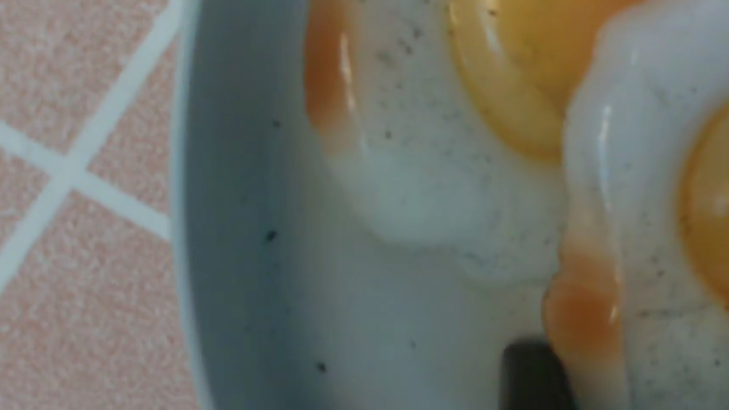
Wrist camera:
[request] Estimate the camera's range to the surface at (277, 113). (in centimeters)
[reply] 10.3 cm
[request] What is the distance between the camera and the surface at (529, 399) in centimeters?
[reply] 9.6 cm
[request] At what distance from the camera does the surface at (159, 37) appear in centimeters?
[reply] 10.4 cm
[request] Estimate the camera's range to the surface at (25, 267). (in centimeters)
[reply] 10.2 cm
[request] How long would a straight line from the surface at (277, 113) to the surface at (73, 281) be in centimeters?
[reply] 3.5 cm
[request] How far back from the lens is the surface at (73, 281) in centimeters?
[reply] 10.4 cm
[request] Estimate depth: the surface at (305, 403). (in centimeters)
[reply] 10.9 cm
